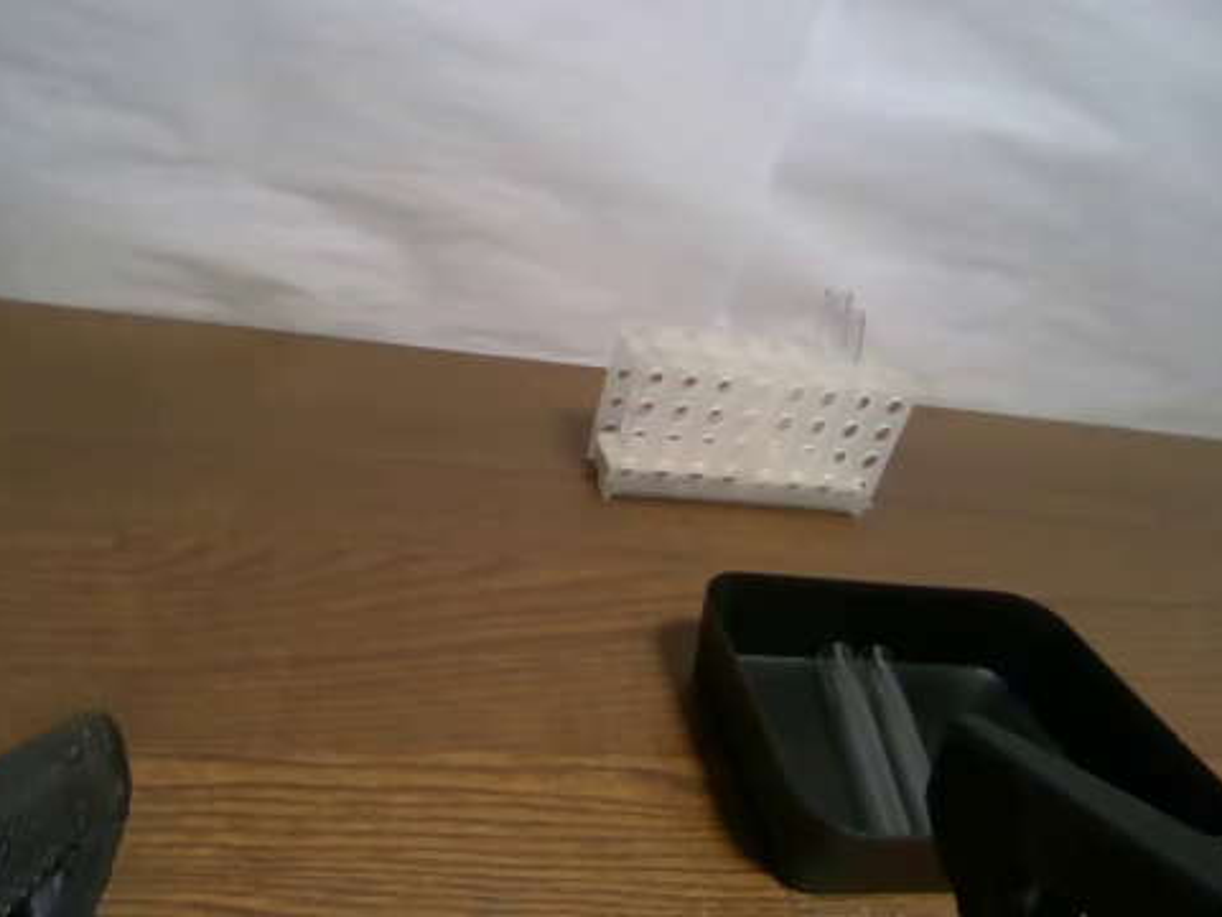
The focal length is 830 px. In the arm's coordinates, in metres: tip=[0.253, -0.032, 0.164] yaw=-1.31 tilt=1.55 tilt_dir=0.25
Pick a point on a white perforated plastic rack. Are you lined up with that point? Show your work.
White perforated plastic rack: at (747, 436)
Where the gripper would land, going straight down: below the image
Gap right in the image ≈ 0.137 m
Gap up in the image ≈ 0.391 m
Image right, in the arm's axes = (cos(yaw), sin(yaw)) = (cos(-1.31), sin(-1.31)) = (0.258, -0.966)
Image up, in the arm's axes = (-sin(yaw), cos(yaw)) = (0.966, 0.258)
Move = gap right × image right + gap up × image up = 0.137 × (0.258, -0.966) + 0.391 × (0.966, 0.258) = (0.413, -0.031) m
New position = tip + move = (0.253, -0.032) + (0.413, -0.031) = (0.666, -0.063) m
Distance to move = √(0.413² + (-0.031)²) = 0.414 m
Lined up (within 0.02 m)? 0.414 ≥ 0.02, so no
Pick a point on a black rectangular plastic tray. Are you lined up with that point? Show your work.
Black rectangular plastic tray: at (759, 762)
Where the gripper would land, going straight down: below the image
Gap right in the image ≈ 0.109 m
Gap up in the image ≈ 0.157 m
Image right, in the arm's axes = (cos(yaw), sin(yaw)) = (cos(-1.31), sin(-1.31)) = (0.258, -0.966)
Image up, in the arm's axes = (-sin(yaw), cos(yaw)) = (0.966, 0.258)
Move = gap right × image right + gap up × image up = 0.109 × (0.258, -0.966) + 0.157 × (0.966, 0.258) = (0.180, -0.065) m
New position = tip + move = (0.253, -0.032) + (0.180, -0.065) = (0.433, -0.097) m
Distance to move = √(0.180² + (-0.065)²) = 0.191 m
Lined up (within 0.02 m)? 0.191 ≥ 0.02, so no
